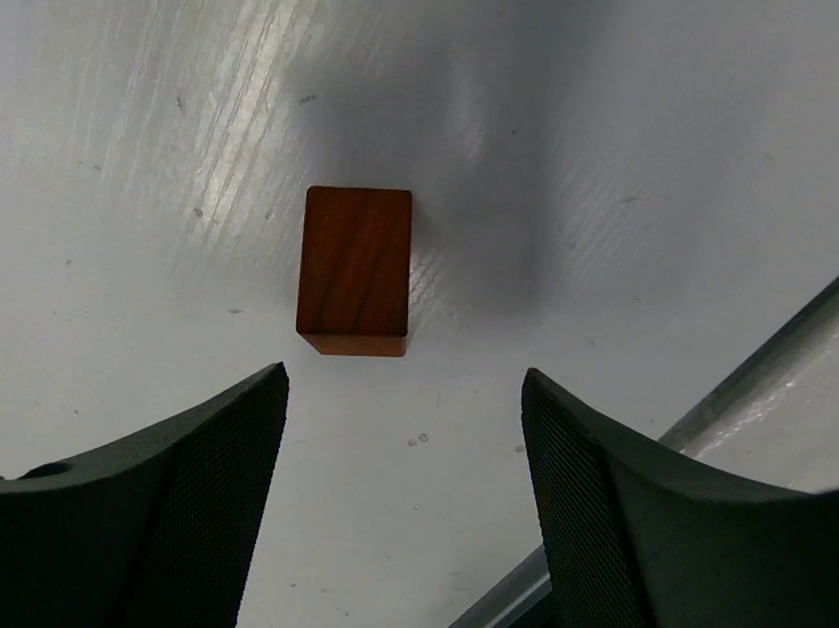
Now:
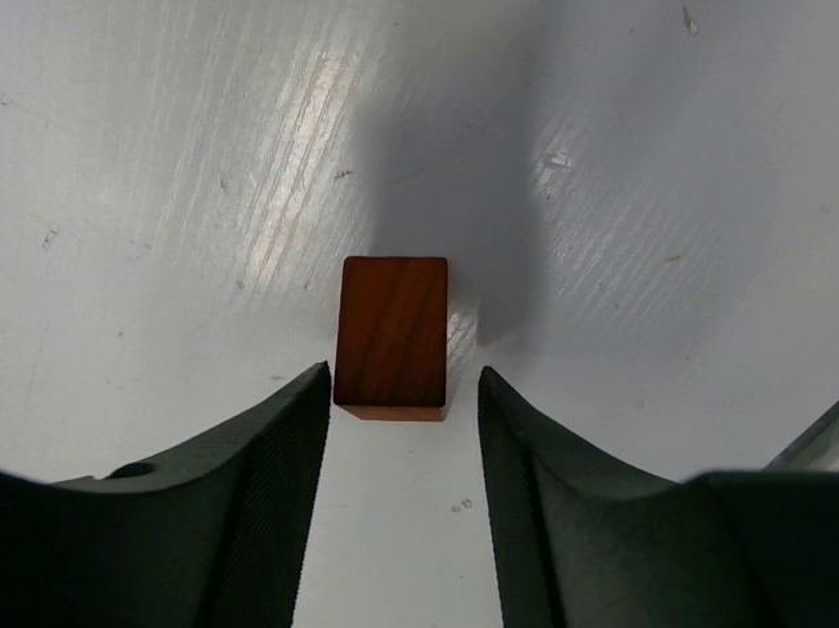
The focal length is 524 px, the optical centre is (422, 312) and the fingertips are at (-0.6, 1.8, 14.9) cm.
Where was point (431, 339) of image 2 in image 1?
[395, 270]
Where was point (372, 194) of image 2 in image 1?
[337, 121]
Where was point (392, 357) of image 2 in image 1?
[356, 287]
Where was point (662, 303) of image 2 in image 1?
[616, 243]
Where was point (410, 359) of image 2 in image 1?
[373, 289]
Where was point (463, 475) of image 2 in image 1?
[420, 409]
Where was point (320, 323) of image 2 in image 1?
[282, 254]
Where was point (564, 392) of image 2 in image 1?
[519, 330]
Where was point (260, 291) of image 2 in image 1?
[220, 219]
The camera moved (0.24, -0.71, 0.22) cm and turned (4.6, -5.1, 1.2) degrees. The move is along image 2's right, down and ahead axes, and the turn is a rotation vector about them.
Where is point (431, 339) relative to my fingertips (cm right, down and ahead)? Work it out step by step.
Same point in image 1: (395, 270)
Lens distortion: small
Corrected for the turn = (395, 270) rotated by (-4.6, 5.1, -1.2) degrees = (441, 312)
Disparity in y = 312 - 339 = -27 px
Pixels from centre = 312 - 312 = 0 px
Depth = (focal length * move down - pixels from centre * move ahead) / disparity = (524 * (-0.71) - 0 * 0.22) / (-27) = (-372.04 - 0) / (-27) = -372.04 / (-27) = 13.8 cm
Right of the camera = (x - centre x) * depth / focal length = (431 - 422) * 13.8 / 524 = 0.2 cm
Down from the camera = (y - centre y) * depth / focal length = (339 - 312) * 13.8 / 524 = 0.7 cm
Offset = (right, down, depth) - fingertips = (0.2, 0.7, 13.8) - (-0.6, 1.8, 14.9) = (0.8, -1.1, -1.1) cm
If I closed now, would that point be between the fingertips? maybe
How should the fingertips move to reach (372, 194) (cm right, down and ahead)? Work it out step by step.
Same point in image 1: (337, 121)
Lens distortion: small
Corrected for the turn = (337, 121) rotated by (-4.6, 5.1, -1.2) degrees = (382, 170)
Disparity in y = 170 - 194 = -24 px
Pixels from centre = 170 - 312 = -142 px
Depth = (focal length * move down - pixels from centre * move ahead) / disparity = (524 * (-0.71) - (-142) * 0.22) / (-24) = (-372.04 - (-31.24)) / (-24) = -340.8 / (-24) = 14.2 cm
Right of the camera = (x - centre x) * depth / focal length = (372 - 422) * 14.2 / 524 = -1.4 cm
Down from the camera = (y - centre y) * depth / focal length = (194 - 312) * 14.2 / 524 = -3.2 cm
Offset = (right, down, depth) - fingertips = (-1.4, -3.2, 14.2) - (-0.6, 1.8, 14.9) = (-0.8, -5.0, -0.7) cm
If I closed now, would that point be between the fingertips? no
